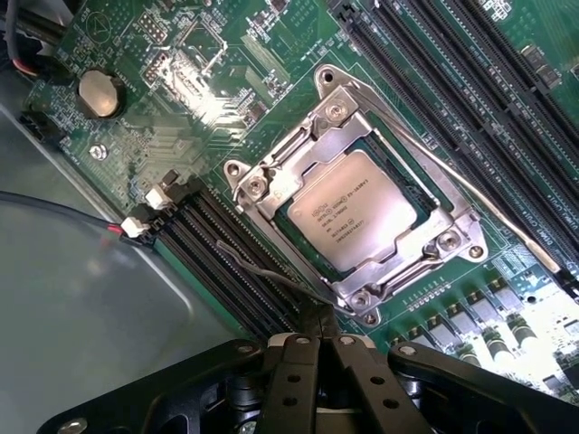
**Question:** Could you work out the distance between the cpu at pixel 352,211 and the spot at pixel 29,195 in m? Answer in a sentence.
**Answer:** It's about 0.140 metres.

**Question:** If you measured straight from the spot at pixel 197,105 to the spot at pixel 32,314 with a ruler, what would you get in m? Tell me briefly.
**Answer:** Just about 0.103 metres.

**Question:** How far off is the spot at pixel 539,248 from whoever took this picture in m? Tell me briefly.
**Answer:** About 0.141 metres from the camera.

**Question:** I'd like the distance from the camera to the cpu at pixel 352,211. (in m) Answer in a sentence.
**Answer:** The camera is 0.149 metres from the cpu at pixel 352,211.

